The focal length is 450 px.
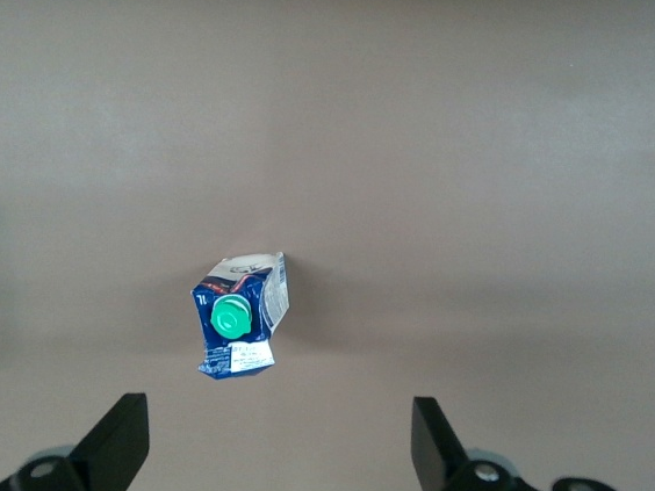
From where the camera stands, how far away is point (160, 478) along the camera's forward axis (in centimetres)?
57.8

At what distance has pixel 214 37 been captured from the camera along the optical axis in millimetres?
512

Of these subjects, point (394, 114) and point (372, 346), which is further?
point (372, 346)

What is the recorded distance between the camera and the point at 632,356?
0.577 m

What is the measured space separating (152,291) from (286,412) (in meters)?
0.227

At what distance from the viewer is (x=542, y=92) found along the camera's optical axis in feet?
1.747

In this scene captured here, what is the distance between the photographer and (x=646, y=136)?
1.782ft

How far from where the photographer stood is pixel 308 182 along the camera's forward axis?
0.537m

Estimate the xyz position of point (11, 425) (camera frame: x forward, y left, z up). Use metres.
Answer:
(0.563, 0.408, -0.232)

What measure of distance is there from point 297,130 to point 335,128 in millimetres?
44

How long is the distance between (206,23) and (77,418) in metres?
0.515

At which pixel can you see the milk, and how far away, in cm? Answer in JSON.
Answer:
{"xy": [239, 315], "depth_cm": 36.4}

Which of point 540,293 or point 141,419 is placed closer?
point 141,419

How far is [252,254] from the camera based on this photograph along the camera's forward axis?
54.5cm

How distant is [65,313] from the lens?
1.795ft

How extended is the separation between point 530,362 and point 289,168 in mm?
387

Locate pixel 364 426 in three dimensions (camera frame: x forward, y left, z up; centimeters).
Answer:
(57.7, -4.7, -23.3)

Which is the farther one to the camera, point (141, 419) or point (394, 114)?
point (394, 114)
